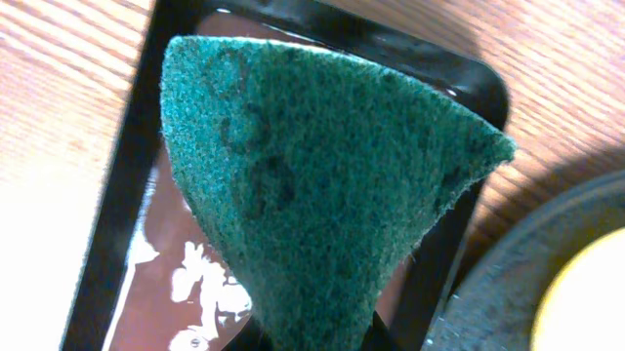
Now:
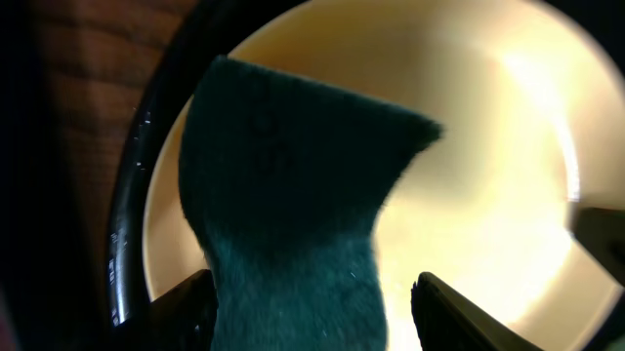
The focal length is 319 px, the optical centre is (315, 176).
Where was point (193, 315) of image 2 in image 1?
on the gripper
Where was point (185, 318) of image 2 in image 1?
on the gripper
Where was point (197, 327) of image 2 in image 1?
on the gripper
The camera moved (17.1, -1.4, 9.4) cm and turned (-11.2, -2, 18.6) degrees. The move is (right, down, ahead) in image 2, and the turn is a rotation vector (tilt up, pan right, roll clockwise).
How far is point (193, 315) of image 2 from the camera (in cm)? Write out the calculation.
Match in image 1: it moves with the camera, so can't triangulate
Estimated depth ~ 8.0 cm
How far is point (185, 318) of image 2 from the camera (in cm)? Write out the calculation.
Match in image 1: it moves with the camera, so can't triangulate
Estimated depth ~ 7.5 cm
